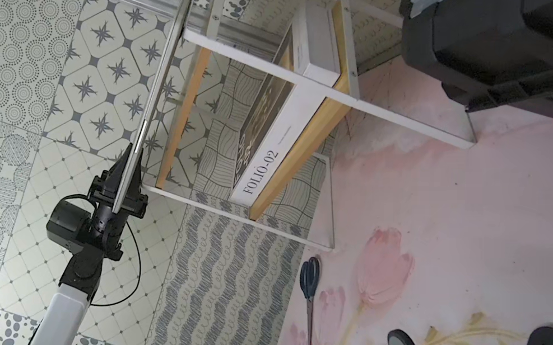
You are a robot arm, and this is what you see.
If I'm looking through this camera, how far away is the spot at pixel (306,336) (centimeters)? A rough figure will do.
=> 71 cm
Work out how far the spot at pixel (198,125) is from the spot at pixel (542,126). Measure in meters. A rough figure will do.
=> 0.55 m
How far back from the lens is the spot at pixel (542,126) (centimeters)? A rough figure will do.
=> 45 cm
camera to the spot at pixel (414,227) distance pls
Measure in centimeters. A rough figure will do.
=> 56 cm
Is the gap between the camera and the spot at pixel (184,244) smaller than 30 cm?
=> No
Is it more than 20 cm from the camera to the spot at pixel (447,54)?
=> Yes
